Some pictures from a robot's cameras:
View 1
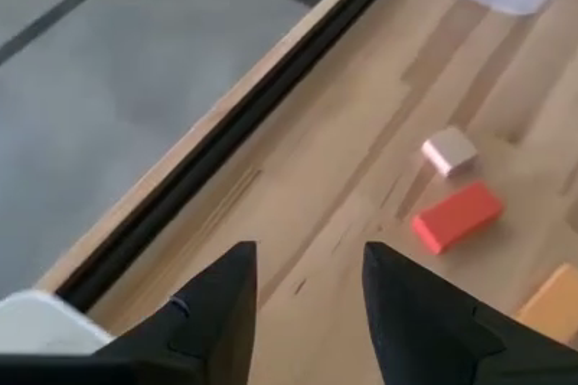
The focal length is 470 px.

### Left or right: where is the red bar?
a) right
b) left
a

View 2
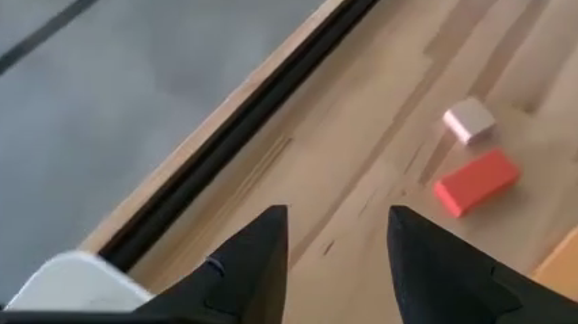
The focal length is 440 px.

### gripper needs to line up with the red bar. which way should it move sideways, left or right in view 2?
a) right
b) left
a

